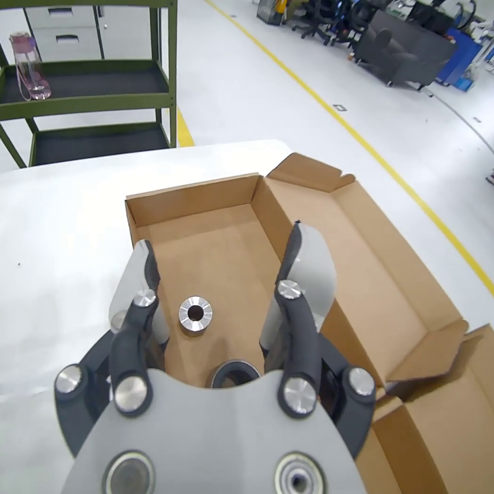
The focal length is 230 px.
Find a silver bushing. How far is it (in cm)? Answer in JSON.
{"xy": [196, 315], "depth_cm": 27.8}
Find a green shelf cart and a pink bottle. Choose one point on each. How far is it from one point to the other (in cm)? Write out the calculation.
Green shelf cart: pixel (76, 79), depth ~ 88.9 cm
Pink bottle: pixel (32, 71), depth ~ 74.5 cm
Offset across the image ~ 9.4 cm
Depth offset = 88.9 - 74.5 = 14.4 cm
Straight-line distance = sqrt(offset across the image**2 + depth offset**2) = sqrt(9.4**2 + 14.4**2) = 17.2 cm
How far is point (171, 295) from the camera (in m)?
0.306
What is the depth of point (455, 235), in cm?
128.2
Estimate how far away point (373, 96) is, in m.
2.193
